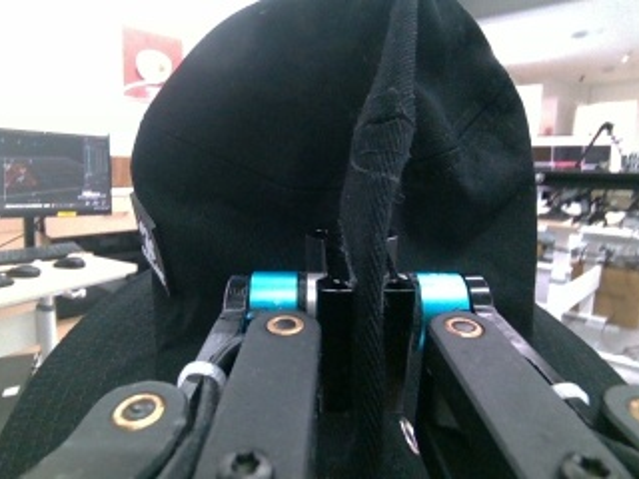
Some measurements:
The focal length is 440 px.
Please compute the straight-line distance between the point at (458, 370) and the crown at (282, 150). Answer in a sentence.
The vector from the point at (458, 370) to the crown at (282, 150) has a length of 89mm.
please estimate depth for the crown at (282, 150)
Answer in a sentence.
The distance between the lens and the crown at (282, 150) is 134mm.
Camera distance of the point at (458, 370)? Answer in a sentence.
Along the camera's viewing axis, the point at (458, 370) is 65mm out.
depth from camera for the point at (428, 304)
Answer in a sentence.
The estimated depth of the point at (428, 304) from the camera is 86mm.
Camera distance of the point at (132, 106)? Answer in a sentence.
The camera sees the point at (132, 106) at a depth of 2986mm.
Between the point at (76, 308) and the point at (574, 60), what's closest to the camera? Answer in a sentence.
Between the point at (76, 308) and the point at (574, 60), the one closer to the camera is the point at (76, 308).
